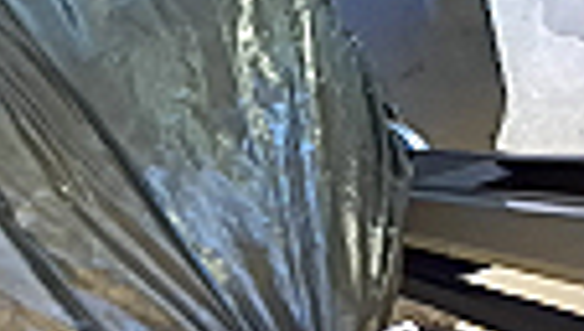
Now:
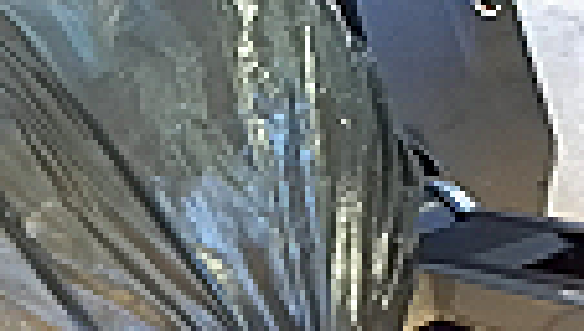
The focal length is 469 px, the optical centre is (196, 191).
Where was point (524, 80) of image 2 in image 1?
[482, 34]
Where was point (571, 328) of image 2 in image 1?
[499, 234]
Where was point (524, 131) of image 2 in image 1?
[478, 83]
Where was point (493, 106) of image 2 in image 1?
[451, 56]
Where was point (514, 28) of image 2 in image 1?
out of view
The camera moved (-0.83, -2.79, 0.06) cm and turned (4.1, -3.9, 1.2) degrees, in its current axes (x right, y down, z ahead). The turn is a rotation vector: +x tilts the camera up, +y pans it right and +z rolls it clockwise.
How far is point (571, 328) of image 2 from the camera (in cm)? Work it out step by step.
Same point in image 1: (499, 234)
Lens distortion: small
Without the rotation = (499, 234) rotated by (-4.1, 3.9, -1.2) degrees = (551, 264)
Parallax in y = 264 - 328 = -64 px
Pixels from centre = 264 - 191 = 73 px
Depth = (focal length * move down - pixels from centre * move ahead) / parallax = (469 * (-2.79) - 73 * 0.06) / (-64) = (-1308.51 - 4.38) / (-64) = -1312.89 / (-64) = 20.5 cm
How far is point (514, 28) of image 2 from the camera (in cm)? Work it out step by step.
Same point in image 1: out of view, so can't triangulate
Estimated depth ≈ 57.0 cm
